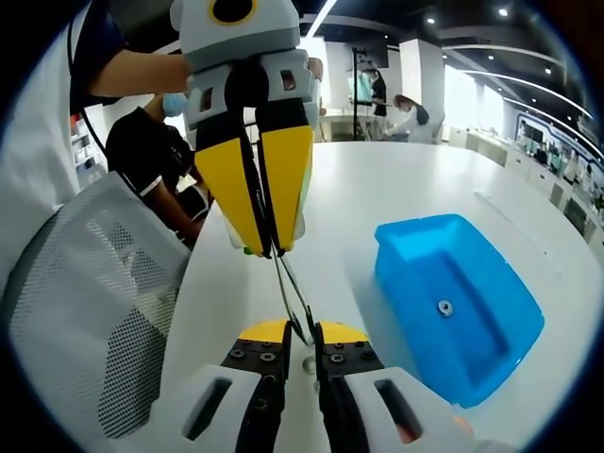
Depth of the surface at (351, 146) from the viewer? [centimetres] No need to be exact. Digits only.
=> 61
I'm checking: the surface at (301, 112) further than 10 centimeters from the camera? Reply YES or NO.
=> NO
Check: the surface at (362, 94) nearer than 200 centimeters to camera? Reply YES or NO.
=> YES
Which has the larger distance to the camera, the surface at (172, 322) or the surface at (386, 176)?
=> surface at (386, 176)
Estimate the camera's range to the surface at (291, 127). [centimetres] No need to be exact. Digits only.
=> 7
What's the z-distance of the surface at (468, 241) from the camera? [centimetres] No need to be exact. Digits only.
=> 17
